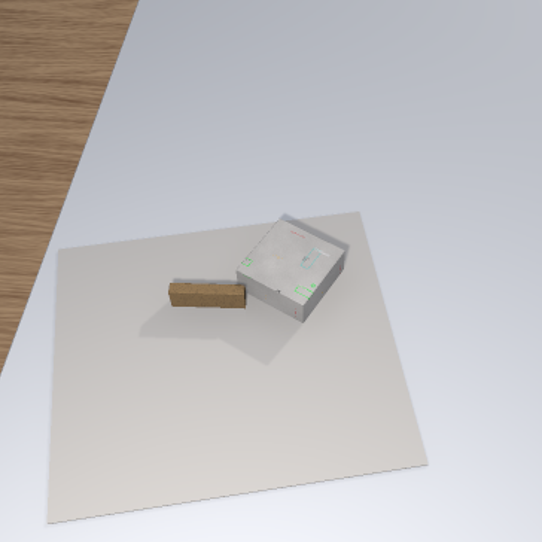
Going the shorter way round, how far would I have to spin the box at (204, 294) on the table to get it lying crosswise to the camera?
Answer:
4°
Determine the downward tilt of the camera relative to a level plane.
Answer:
54°
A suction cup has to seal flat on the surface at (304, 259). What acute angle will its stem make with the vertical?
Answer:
0°
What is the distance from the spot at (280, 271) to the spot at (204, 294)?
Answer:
8 centimetres
